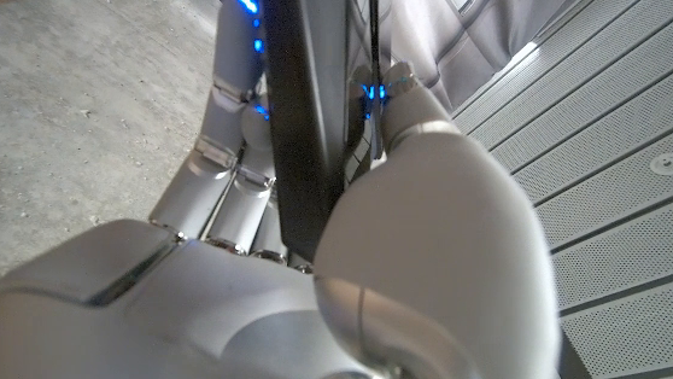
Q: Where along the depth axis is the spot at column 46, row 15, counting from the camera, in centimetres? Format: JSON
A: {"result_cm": 33.7}
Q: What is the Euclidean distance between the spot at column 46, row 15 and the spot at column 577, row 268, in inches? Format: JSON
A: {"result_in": 61.8}
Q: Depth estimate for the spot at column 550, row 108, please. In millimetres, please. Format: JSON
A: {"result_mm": 1364}
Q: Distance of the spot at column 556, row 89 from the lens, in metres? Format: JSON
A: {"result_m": 1.375}
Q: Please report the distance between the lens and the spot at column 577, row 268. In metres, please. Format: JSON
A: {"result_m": 1.077}
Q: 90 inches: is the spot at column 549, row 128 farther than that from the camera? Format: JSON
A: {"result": false}
